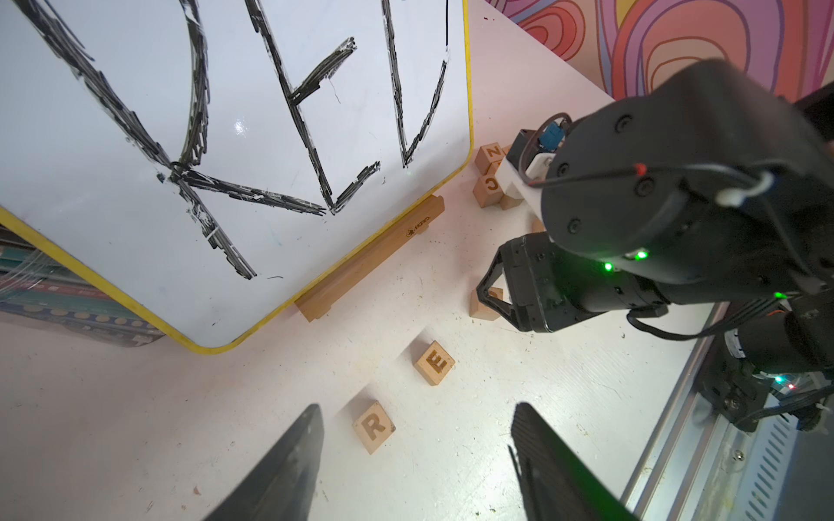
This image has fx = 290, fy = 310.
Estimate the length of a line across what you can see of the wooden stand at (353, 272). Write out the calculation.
Real size: about 19.0 cm
Opposite edges: (302, 313), (443, 202)
Size in the image = sqrt((443 - 302)^2 + (313 - 202)^2) = 179 px
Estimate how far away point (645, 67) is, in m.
0.546
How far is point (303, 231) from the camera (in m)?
0.253
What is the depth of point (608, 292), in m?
0.197
